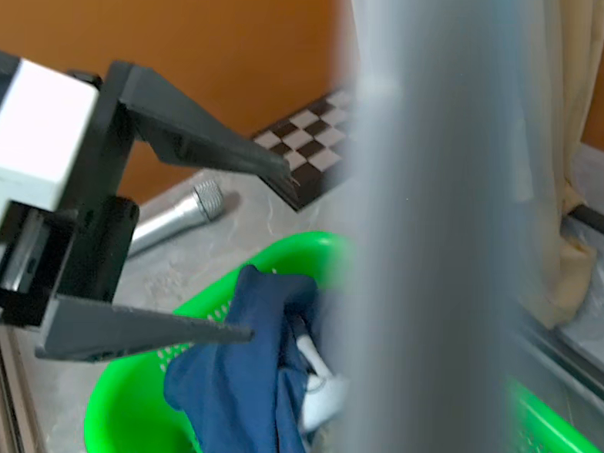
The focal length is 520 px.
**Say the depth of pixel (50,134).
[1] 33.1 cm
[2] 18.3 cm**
[2]

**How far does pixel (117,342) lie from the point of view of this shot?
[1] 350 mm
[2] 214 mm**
[2]

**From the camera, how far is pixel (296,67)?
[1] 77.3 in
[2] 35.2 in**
[2]

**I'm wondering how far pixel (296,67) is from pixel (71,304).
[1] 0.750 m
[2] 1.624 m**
[1]

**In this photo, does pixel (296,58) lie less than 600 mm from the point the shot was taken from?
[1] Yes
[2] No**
[2]

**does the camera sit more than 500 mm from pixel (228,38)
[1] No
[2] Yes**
[2]

